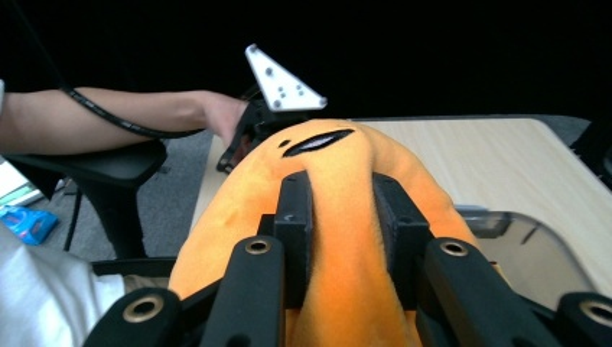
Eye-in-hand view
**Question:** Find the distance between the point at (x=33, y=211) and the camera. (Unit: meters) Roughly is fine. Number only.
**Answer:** 1.14

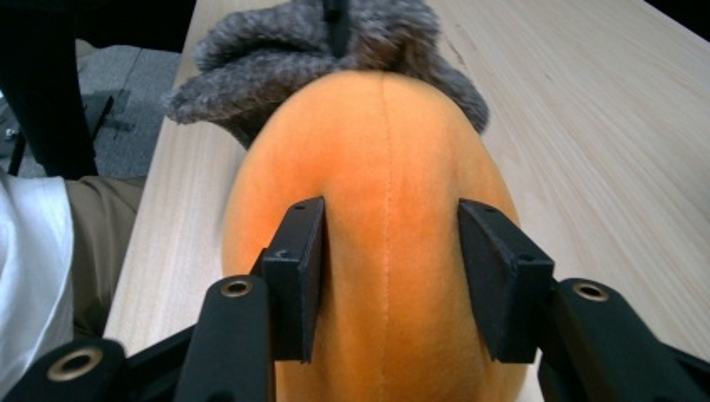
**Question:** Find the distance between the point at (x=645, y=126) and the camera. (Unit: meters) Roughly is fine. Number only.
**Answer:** 0.32

